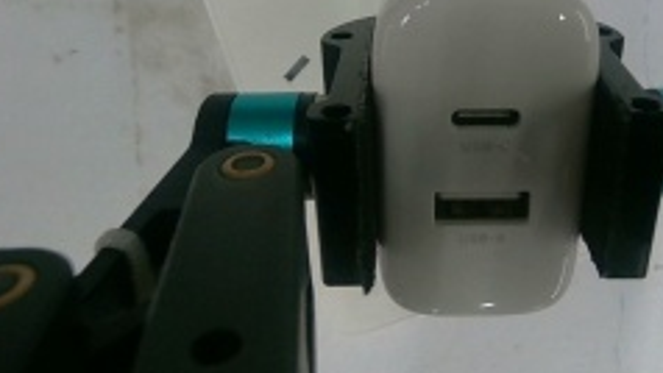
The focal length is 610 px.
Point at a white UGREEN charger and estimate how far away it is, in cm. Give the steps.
Location: (486, 37)
Edges: (380, 126), (586, 126)
Span in the image = 586 - 380 = 206 px
Physical span ≈ 2.5 cm
Depth = focal length * physical span / span in the image = 610 * 2.5 / 206 = 7.4 cm
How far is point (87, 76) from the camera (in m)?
0.177
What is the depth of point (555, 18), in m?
0.072
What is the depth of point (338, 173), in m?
0.070
